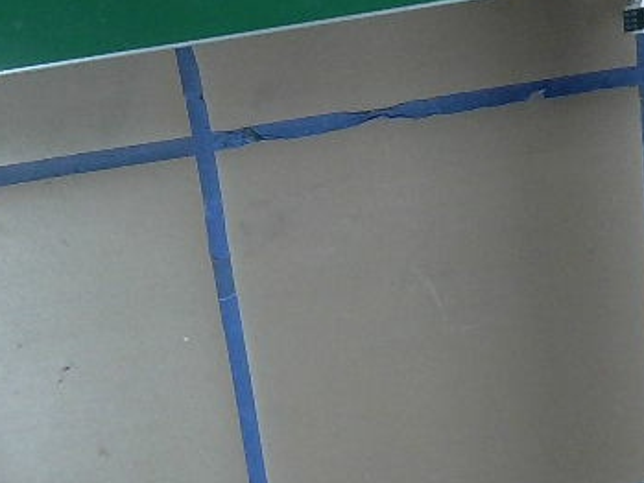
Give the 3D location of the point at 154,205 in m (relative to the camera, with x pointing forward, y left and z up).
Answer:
(0.449, 0.089, 0.019)

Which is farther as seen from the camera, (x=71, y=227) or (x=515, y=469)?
(x=515, y=469)

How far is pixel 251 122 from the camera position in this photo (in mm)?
446

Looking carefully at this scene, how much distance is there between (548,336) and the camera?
0.485 metres

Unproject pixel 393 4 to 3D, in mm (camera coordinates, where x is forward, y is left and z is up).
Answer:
(372, -31, 103)

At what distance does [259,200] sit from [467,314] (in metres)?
0.132

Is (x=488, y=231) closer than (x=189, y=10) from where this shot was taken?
No

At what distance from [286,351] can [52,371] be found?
0.129 meters

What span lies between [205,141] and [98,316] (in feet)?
0.366

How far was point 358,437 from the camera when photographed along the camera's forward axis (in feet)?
1.593

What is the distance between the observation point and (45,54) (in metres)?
0.360

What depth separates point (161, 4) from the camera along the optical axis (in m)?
0.363

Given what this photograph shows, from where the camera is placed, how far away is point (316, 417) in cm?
48.1

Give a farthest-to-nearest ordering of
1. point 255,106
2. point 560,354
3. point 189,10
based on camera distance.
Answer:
point 560,354 → point 255,106 → point 189,10

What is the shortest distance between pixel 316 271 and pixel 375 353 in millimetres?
57

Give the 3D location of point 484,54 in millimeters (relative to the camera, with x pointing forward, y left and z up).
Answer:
(451, -85, 98)

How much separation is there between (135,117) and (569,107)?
22.9cm

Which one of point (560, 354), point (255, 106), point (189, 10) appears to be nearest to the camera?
point (189, 10)

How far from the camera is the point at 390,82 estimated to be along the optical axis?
0.449 metres

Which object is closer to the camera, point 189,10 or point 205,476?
point 189,10

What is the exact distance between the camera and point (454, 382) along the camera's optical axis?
1.590 ft

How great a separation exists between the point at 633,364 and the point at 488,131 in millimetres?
159

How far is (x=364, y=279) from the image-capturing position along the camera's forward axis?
46.8 cm
